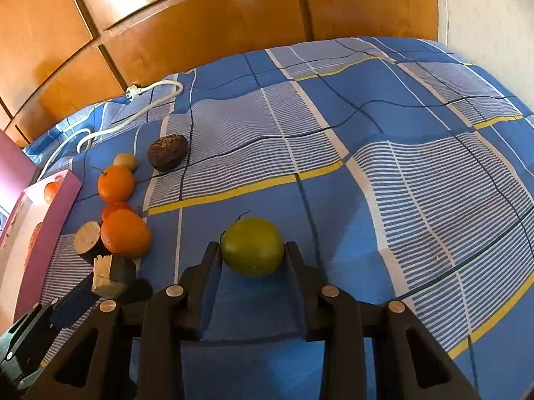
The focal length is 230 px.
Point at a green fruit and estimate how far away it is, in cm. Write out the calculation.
Position in the image: (253, 250)
Edges: (220, 246), (283, 246)
Span in pixels = 283 − 220 = 63 px
Physical span ≈ 3.2 cm
Depth = focal length × physical span / span in pixels = 230 × 3.2 / 63 = 11.7 cm
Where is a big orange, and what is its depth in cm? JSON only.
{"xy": [124, 232], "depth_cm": 13.6}
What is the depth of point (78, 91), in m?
0.360
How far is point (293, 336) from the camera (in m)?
0.092
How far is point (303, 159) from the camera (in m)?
0.175
